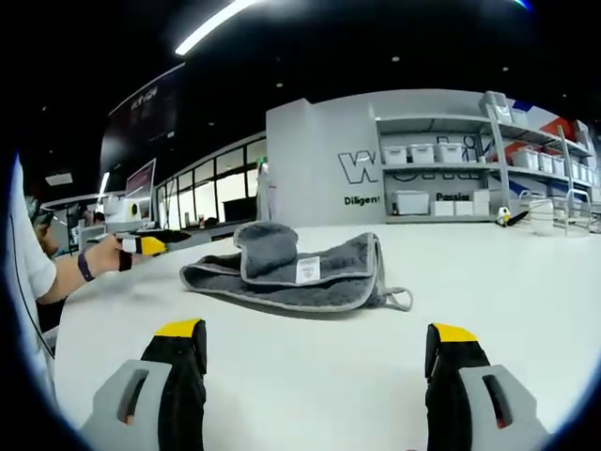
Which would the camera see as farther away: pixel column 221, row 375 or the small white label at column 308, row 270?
The small white label at column 308, row 270.
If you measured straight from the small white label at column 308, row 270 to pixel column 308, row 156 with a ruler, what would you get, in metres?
About 2.70 m.
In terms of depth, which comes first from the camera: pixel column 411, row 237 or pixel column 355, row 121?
Pixel column 411, row 237.
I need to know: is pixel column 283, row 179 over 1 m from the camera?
Yes.
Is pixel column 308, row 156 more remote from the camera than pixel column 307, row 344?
Yes.
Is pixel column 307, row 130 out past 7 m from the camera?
No.
